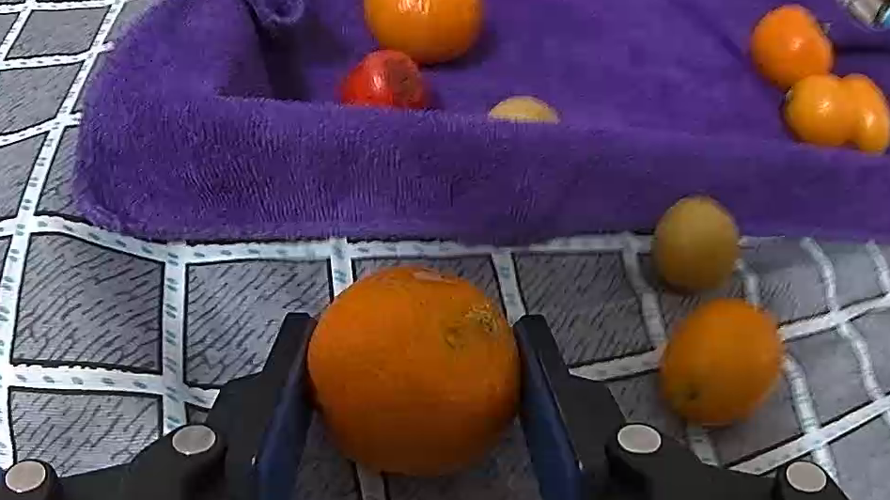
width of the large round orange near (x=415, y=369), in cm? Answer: Looks like 3.8 centimetres.
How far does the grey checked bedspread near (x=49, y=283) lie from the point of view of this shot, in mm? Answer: I'd estimate 114 millimetres.
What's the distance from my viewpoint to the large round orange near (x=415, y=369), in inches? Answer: About 3.6 inches.
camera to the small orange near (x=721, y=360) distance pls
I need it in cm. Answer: Approximately 11.7 centimetres.
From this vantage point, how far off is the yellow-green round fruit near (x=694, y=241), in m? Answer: That's 0.144 metres.
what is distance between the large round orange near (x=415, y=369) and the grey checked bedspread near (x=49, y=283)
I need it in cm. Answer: Around 8.9 centimetres, point to point.
